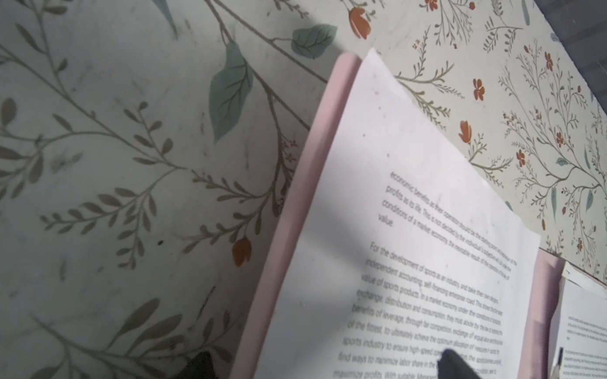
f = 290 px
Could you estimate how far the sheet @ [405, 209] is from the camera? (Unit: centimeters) 14.2 cm
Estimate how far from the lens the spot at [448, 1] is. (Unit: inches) 8.3 in
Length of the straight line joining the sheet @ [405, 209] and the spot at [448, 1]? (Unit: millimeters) 162 mm
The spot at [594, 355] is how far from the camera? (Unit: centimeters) 25.8 cm
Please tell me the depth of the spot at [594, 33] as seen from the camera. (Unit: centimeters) 33.3 cm
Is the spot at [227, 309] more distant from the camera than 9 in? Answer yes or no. no
